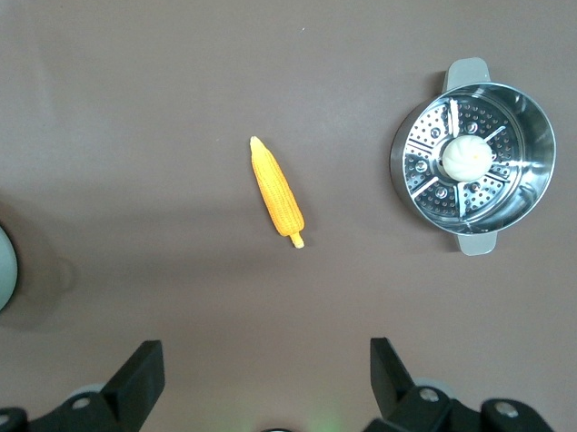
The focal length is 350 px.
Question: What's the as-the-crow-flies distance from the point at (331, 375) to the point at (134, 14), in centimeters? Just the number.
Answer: 74.1

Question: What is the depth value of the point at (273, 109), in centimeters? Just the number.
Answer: 60.5

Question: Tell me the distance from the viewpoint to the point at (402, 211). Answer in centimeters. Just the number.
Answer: 62.8

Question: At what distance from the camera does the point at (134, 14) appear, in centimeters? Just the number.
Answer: 58.5

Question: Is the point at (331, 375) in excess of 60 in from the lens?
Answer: nope

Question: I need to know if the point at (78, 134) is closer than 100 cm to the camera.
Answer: yep

